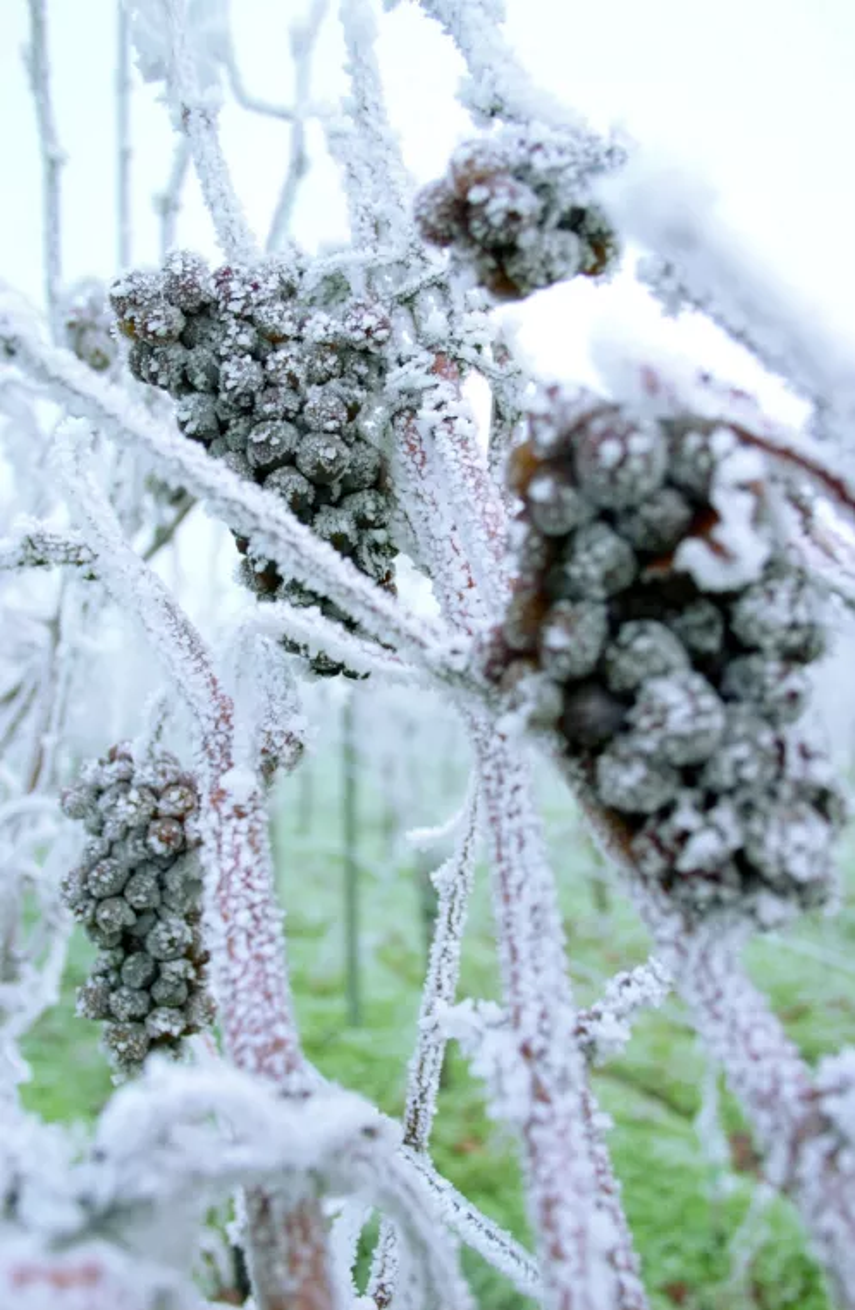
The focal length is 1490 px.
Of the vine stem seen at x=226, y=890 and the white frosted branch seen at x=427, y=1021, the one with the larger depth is the white frosted branch.
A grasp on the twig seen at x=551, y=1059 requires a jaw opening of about 15 millimeters.
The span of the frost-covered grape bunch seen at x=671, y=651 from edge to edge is 72 millimeters.
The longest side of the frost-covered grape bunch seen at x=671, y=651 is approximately 125 millimeters.
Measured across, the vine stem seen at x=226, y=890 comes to 16 millimeters.
